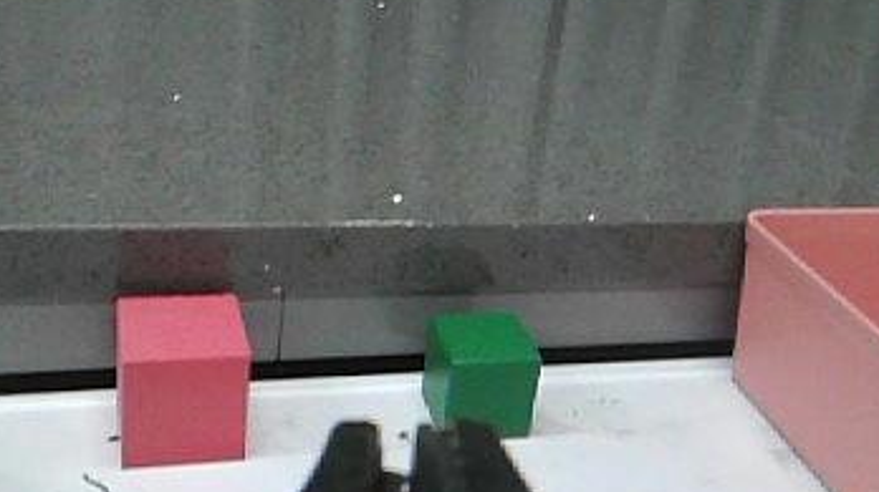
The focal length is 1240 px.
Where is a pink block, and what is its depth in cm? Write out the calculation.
Position in the image: (180, 346)
Edge pixels: (183, 296), (183, 460)
Span in pixels = 460 - 296 = 164 px
Actual span ≈ 8.0 cm
Distance = focal length × actual span / span in pixels = 1240 × 8.0 / 164 = 60.5 cm
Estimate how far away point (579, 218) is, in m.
0.683
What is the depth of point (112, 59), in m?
0.839
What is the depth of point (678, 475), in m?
0.634
